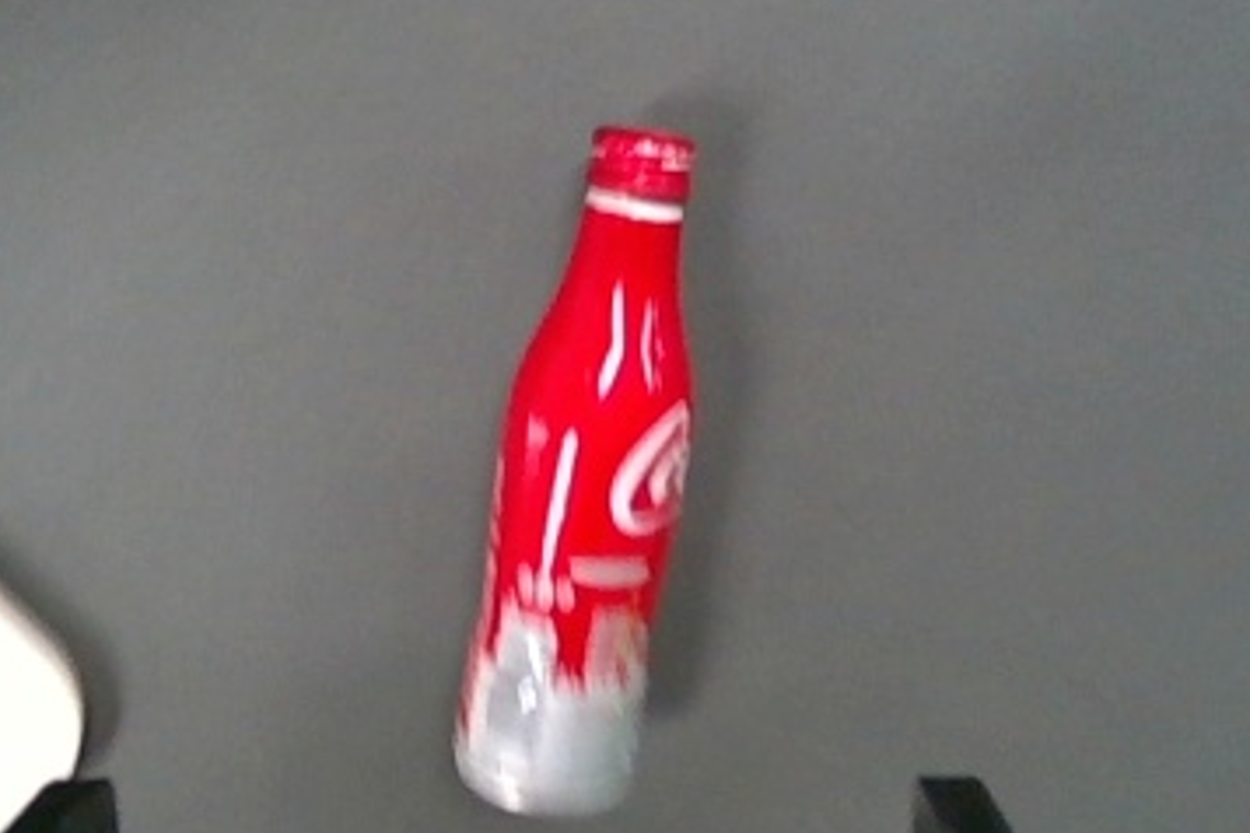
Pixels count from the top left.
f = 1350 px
For my lab report, what is the width of the bottle? No need to be exact. -> 46 mm
What's the overall length of the bottle? No need to be exact. -> 176 mm
